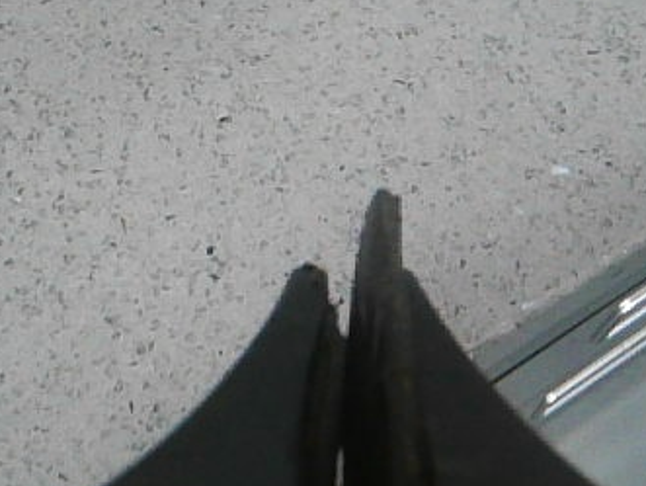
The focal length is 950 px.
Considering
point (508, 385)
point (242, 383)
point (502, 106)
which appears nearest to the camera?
point (242, 383)

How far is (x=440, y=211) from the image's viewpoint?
0.910 feet

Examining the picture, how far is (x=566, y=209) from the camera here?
27.6 centimetres

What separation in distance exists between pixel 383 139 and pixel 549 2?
0.074 m

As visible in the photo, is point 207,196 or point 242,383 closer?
point 242,383

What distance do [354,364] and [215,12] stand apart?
0.219 m

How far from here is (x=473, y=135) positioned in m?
0.286

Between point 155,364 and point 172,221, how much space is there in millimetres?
41

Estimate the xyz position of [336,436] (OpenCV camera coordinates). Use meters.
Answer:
(0.001, 0.019, 0.099)

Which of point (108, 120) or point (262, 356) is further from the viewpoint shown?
point (108, 120)

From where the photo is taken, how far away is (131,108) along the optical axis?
0.963 feet

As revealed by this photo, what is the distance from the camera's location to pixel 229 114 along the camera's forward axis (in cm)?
29.1

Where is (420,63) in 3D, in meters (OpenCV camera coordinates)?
(0.031, -0.056, 0.295)

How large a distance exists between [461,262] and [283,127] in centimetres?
6.7

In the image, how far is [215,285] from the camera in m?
0.272

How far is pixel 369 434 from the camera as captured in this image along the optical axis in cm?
9.0

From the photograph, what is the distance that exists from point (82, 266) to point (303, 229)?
6.3 cm

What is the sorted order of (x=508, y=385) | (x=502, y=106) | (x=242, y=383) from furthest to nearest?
1. (x=502, y=106)
2. (x=508, y=385)
3. (x=242, y=383)

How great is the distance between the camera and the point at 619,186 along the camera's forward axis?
278 mm

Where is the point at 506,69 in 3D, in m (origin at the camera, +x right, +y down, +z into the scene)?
(0.057, -0.054, 0.293)

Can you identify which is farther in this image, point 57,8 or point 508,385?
point 57,8

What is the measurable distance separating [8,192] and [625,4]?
200 millimetres

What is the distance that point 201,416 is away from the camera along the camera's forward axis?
8.1 centimetres
